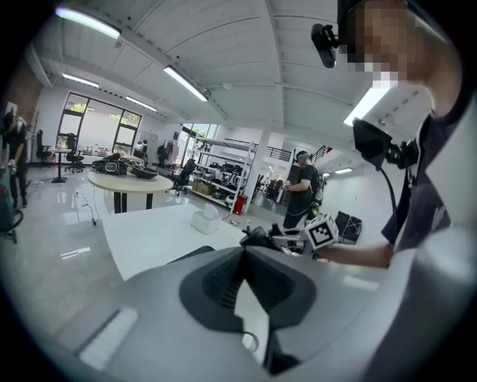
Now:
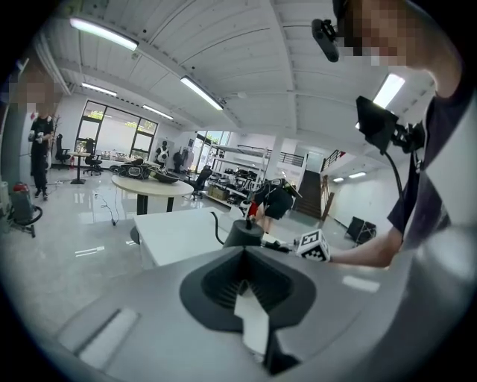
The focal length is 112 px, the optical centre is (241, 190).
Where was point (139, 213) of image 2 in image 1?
[116, 211]
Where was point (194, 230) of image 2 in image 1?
[162, 230]
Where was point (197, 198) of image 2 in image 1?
[182, 193]
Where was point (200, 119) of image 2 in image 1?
[185, 111]
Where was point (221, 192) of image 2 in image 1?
[206, 186]
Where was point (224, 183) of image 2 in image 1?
[209, 177]
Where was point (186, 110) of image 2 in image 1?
[171, 102]
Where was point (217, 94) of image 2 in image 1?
[202, 85]
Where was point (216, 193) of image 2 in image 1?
[201, 188]
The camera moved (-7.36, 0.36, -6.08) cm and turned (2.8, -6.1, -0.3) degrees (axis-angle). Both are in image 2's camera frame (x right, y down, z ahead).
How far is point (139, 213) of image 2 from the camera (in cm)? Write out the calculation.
Match in image 1: (116, 211)
Lens distortion: too large to triangulate
Depth by eye ≈ 96.8 cm
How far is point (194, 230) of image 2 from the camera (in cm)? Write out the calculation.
Match in image 1: (162, 230)
Lens distortion: too large to triangulate
Depth by eye ≈ 52.2 cm
